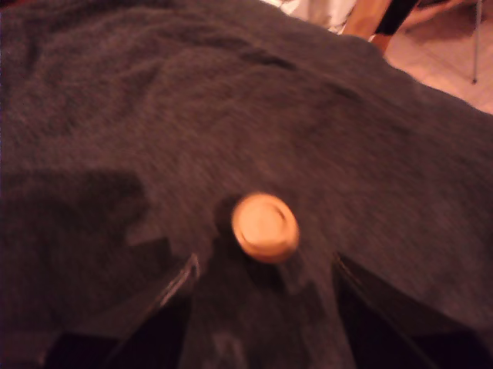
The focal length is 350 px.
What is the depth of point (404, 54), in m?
1.653
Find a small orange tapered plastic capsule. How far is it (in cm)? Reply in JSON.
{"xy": [265, 225], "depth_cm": 16.6}
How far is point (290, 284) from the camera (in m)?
0.182
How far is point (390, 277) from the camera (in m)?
0.192
